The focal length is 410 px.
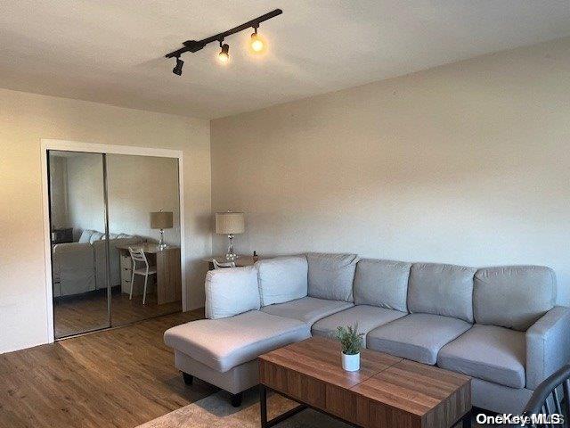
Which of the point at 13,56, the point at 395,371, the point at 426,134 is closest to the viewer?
the point at 395,371

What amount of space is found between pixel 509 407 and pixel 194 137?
181 inches

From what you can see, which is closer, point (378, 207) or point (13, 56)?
point (13, 56)

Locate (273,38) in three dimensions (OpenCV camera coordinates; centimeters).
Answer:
(-8, -122, 281)

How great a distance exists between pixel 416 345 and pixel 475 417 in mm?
577

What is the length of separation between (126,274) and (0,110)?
2.14 m

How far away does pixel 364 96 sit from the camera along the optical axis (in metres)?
4.04

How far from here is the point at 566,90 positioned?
2.91 m

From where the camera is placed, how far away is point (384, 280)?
366cm

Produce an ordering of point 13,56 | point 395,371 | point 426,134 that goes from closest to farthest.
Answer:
point 395,371 → point 13,56 → point 426,134

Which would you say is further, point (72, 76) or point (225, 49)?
point (72, 76)

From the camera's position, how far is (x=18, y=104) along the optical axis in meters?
4.05

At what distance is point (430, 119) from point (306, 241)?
1.85 metres

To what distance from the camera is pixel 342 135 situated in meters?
4.23

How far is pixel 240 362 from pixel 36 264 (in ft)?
8.71

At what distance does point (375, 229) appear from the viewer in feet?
13.1

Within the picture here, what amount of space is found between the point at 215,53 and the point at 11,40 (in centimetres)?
138

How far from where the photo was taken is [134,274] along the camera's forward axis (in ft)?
16.1

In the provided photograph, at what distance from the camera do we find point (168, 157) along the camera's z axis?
5.25 m

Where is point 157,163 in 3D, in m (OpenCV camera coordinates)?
(-1.62, -0.64, 5.14)

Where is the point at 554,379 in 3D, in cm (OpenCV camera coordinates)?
(75, 46, 113)

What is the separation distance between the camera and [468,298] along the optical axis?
10.5 feet
